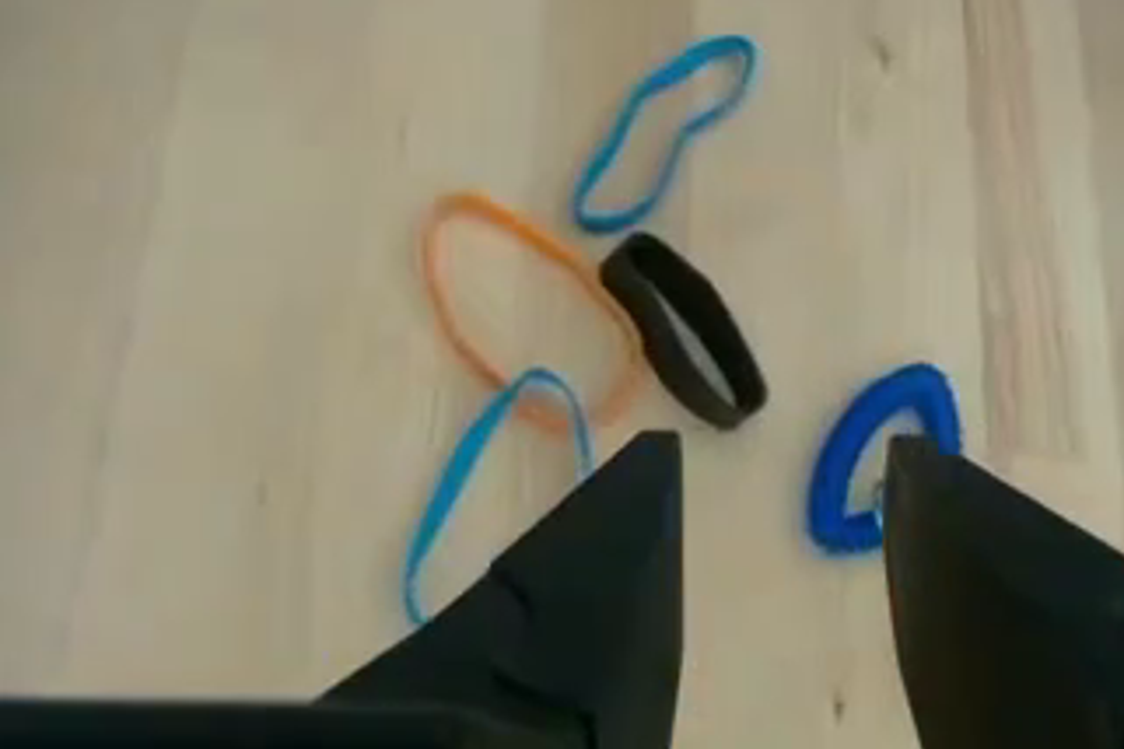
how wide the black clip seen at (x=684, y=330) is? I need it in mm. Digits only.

25

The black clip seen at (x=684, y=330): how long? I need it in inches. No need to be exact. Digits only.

2

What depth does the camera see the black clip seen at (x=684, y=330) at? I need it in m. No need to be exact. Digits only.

0.31

